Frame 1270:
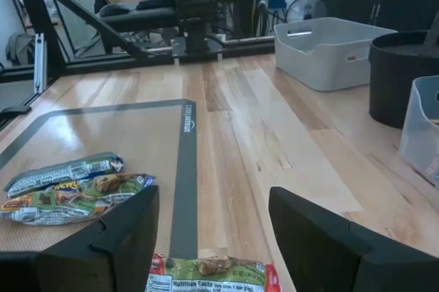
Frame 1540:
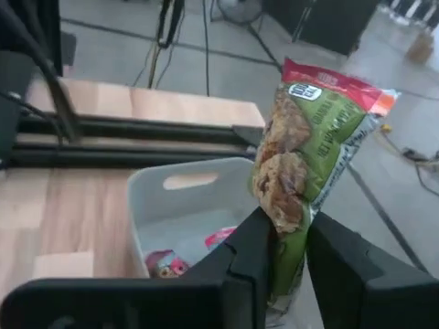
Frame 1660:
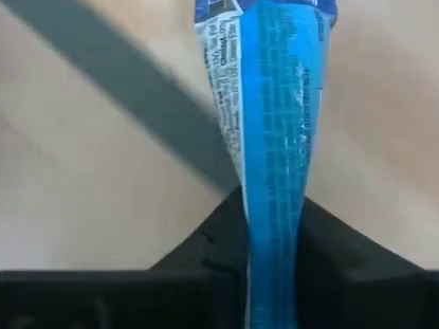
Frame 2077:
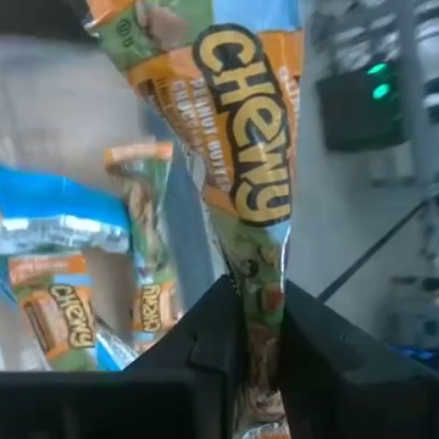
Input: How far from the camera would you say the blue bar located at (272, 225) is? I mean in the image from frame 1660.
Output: about 0.079 m
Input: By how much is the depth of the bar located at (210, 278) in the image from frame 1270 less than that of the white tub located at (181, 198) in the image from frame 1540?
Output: 0.117 m
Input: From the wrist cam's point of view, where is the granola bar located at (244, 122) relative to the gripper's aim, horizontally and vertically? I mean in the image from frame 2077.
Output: left: 0.005 m / up: 0.047 m
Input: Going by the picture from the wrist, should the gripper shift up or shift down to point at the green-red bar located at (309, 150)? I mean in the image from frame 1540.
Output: up
